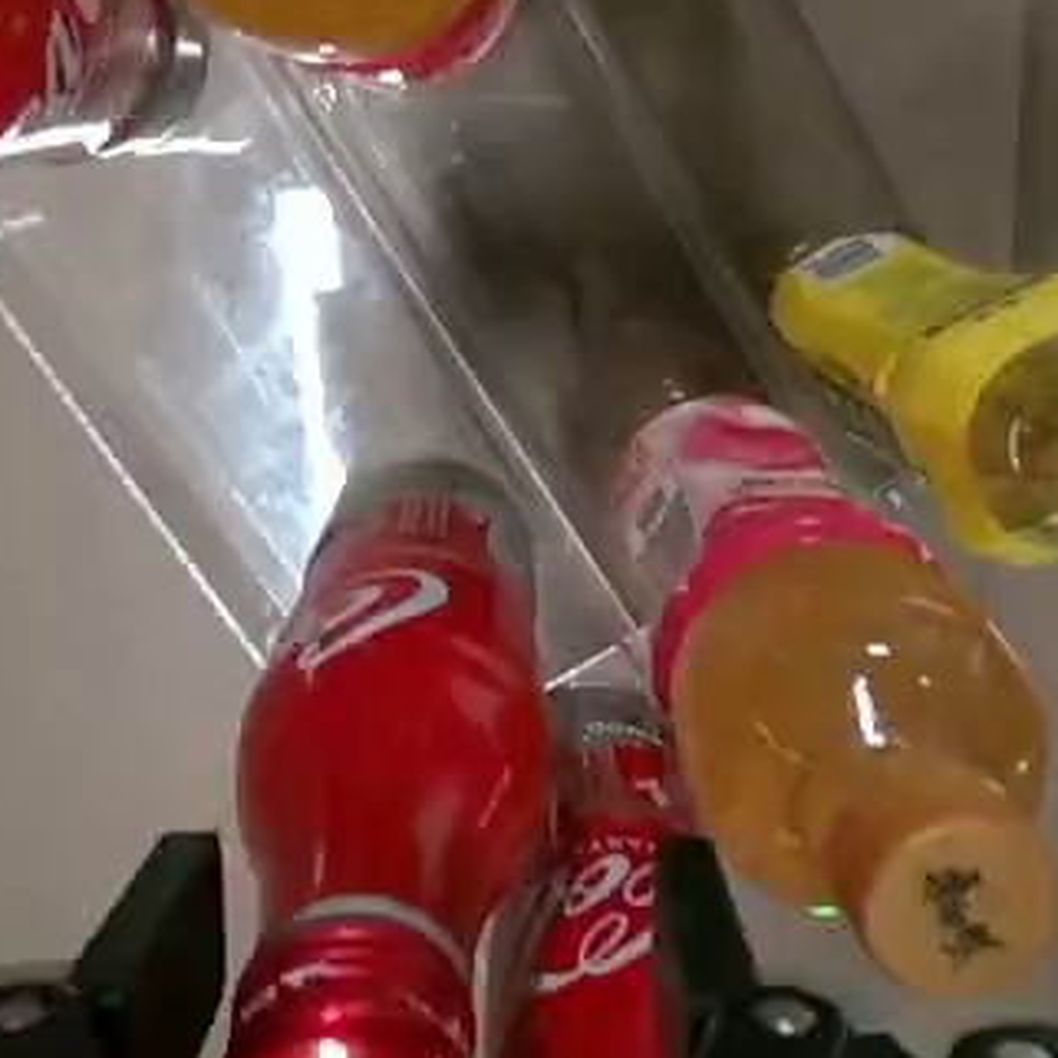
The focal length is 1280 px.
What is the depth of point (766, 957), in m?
0.52
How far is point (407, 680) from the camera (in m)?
0.19
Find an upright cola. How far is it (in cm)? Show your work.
Location: (390, 759)
Edges: (243, 825), (543, 843)
Size in the image = sqrt((543 - 243)^2 + (843 - 825)^2) = 301 px
Real size: about 4.4 cm
Depth = focal length * real size / size in the image = 1280 * 4.4 / 301 = 18.7 cm
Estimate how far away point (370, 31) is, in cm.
19.2
